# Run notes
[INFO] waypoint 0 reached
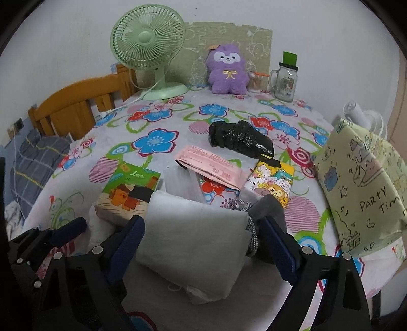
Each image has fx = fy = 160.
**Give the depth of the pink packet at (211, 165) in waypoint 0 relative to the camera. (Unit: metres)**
0.191m

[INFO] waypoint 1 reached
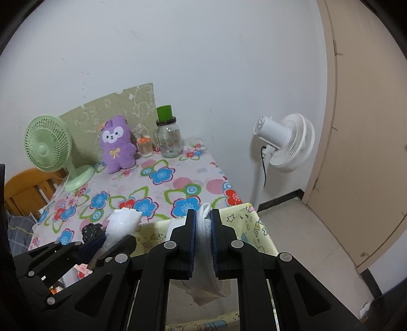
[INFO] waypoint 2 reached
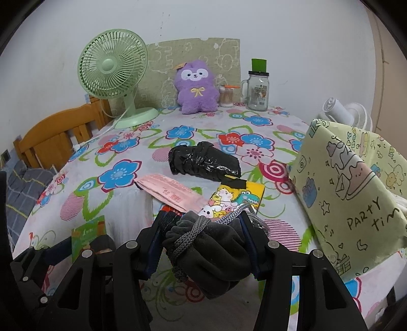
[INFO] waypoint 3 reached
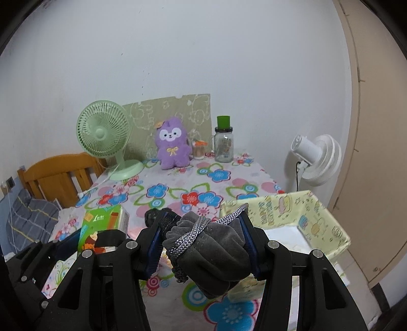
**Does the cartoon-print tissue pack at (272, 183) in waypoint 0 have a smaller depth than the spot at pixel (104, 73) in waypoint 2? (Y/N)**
Y

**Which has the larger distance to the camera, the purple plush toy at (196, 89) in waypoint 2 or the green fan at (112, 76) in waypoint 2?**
the purple plush toy

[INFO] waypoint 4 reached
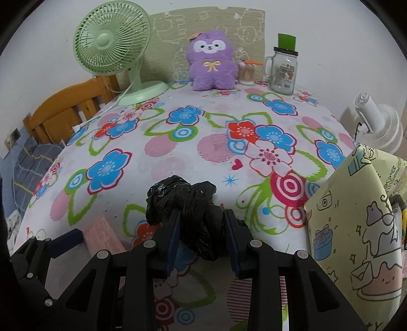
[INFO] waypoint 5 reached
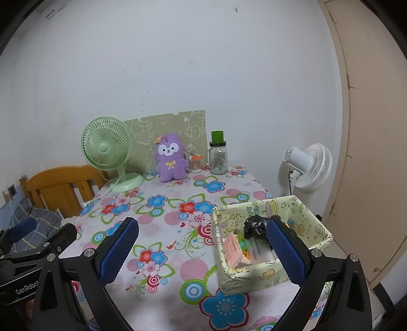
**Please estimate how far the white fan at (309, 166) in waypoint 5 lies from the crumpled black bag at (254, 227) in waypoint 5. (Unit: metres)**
0.648m

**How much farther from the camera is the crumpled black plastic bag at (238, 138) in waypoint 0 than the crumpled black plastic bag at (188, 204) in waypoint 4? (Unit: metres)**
0.106m

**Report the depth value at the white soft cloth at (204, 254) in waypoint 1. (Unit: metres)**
0.102m

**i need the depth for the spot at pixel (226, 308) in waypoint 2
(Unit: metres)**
0.093m

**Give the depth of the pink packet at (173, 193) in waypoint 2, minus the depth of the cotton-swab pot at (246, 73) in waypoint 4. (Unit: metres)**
-0.215m

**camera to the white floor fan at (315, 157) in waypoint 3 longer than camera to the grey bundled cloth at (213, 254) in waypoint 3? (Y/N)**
Y

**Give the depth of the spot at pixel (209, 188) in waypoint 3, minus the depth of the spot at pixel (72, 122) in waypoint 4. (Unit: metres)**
-0.094m

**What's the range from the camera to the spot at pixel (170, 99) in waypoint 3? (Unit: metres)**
0.639m

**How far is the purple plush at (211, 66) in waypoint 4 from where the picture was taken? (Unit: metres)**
0.348m

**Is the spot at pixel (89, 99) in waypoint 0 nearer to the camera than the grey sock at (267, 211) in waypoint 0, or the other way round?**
the grey sock at (267, 211) in waypoint 0

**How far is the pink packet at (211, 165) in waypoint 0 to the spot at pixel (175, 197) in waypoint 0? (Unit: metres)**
0.077m

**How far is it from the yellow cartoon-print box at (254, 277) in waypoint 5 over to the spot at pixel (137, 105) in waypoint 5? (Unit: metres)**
0.787m

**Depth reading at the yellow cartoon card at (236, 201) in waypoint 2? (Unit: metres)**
0.154m

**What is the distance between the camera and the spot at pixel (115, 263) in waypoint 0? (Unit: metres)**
0.062m

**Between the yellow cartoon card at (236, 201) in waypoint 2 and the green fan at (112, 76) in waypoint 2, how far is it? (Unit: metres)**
0.433m

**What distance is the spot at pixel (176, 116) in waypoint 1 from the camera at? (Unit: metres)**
0.637m

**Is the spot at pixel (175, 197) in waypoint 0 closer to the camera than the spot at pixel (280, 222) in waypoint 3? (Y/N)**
Y

